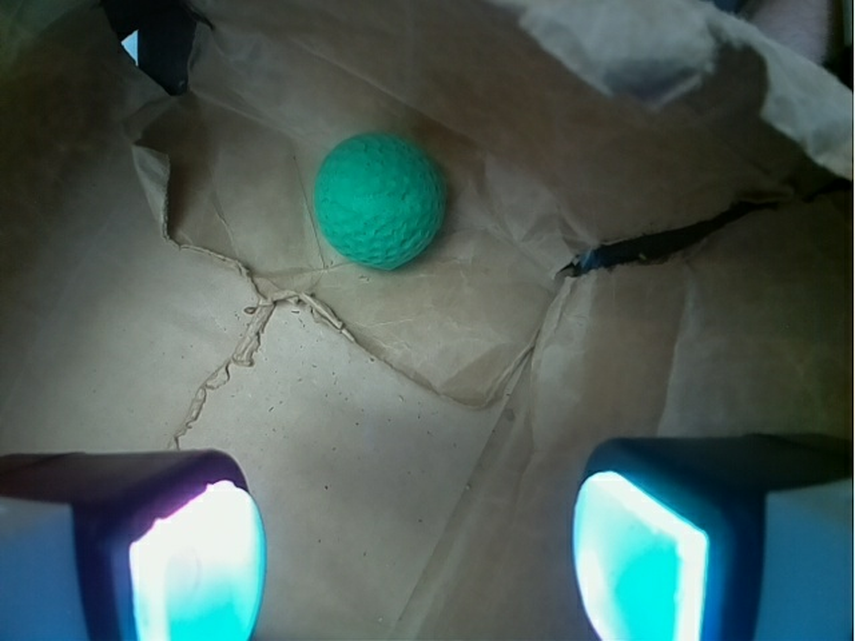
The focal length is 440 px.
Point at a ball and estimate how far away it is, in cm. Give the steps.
Location: (380, 200)
Edges: (315, 177), (442, 223)
Apparent size = sqrt((442 - 315)^2 + (223 - 177)^2) = 135 px
Physical size ≈ 3.9 cm
Distance = focal length * physical size / apparent size = 440 * 3.9 / 135 = 12.7 cm
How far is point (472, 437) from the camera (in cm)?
14.3
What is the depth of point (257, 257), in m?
0.150
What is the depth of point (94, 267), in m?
0.148
